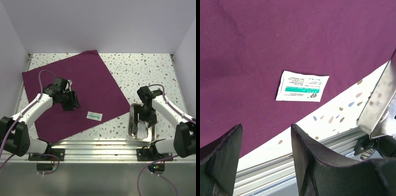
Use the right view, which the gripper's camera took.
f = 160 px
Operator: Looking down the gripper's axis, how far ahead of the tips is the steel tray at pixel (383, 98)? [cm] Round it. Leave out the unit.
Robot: 15
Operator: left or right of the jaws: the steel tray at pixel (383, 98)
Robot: right
